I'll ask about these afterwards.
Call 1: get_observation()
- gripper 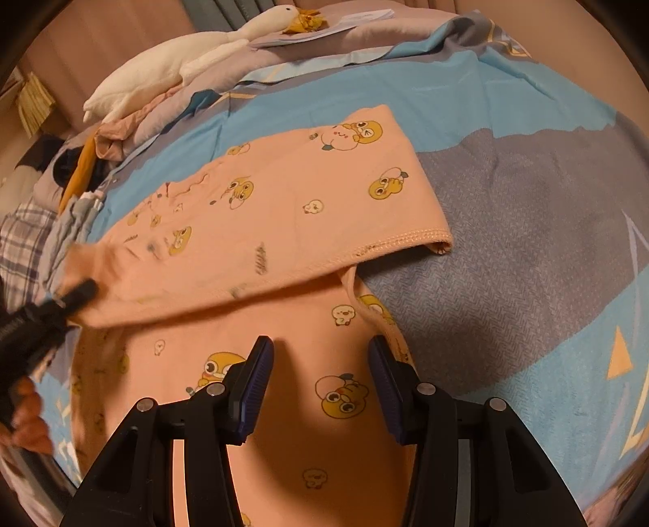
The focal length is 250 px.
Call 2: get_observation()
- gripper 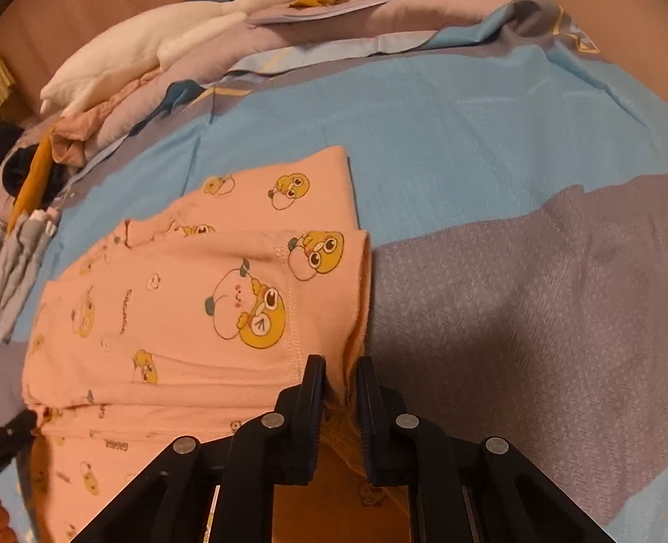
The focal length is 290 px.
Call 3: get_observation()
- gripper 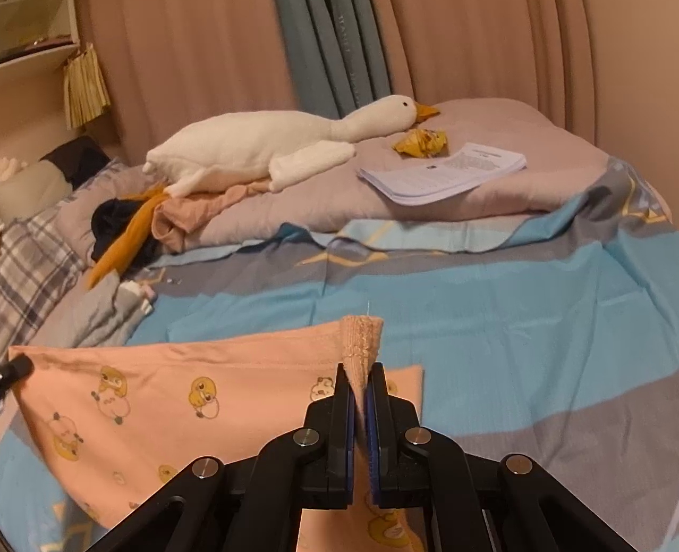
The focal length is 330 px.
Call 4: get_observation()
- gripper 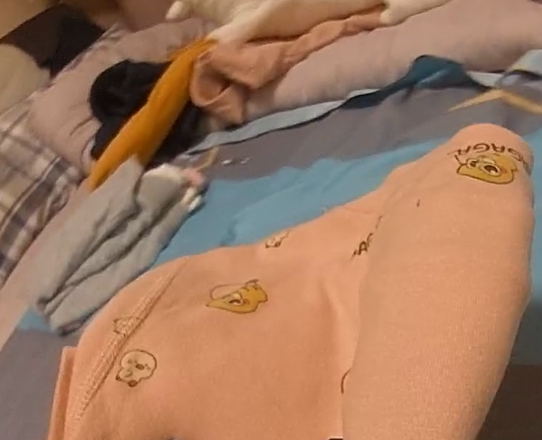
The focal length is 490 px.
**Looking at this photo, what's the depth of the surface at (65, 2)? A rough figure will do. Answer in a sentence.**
The estimated depth of the surface at (65, 2) from the camera is 167 centimeters.

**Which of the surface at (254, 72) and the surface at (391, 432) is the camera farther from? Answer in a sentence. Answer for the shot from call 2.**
Ranking the surface at (254, 72) and the surface at (391, 432) by depth, the farther comes out as the surface at (254, 72).

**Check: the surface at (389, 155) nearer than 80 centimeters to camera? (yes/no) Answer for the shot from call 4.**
yes

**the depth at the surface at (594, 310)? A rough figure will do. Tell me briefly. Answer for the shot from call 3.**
The depth of the surface at (594, 310) is 30 centimeters.

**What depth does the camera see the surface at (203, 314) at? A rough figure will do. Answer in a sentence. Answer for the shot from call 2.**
Measured from the camera, the surface at (203, 314) is 14 centimeters away.

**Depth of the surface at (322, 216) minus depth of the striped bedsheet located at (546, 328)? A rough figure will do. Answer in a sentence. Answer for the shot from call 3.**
The surface at (322, 216) sits deeper in the scene than the striped bedsheet located at (546, 328), by 28 centimeters.

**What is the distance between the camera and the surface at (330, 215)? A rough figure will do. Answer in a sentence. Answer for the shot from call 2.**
Measured from the camera, the surface at (330, 215) is 15 centimeters away.

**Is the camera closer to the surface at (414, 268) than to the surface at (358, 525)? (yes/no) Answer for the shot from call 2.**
no

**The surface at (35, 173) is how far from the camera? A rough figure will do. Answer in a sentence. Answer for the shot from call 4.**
The range from the camera to the surface at (35, 173) is 104 centimeters.

